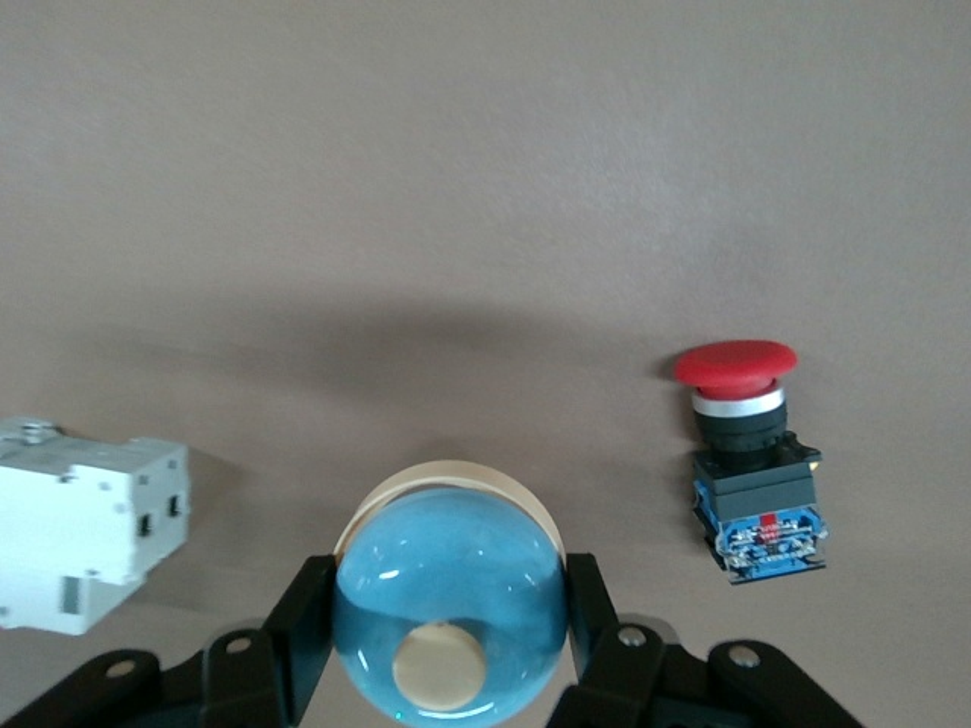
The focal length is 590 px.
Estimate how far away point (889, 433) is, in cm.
21.5
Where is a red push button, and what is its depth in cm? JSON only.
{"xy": [730, 370], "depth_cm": 18.6}
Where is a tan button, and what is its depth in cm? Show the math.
Location: (440, 660)
Edges: (408, 699), (471, 635)
Size in the image = √((471 − 408)² + (699 − 635)²) = 90 px
True size ≈ 1.9 cm
Distance from the camera = focal length × true size ÷ size in the image = 590 × 1.9 ÷ 90 = 12.5 cm
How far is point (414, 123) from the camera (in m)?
0.21
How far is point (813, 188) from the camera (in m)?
0.20
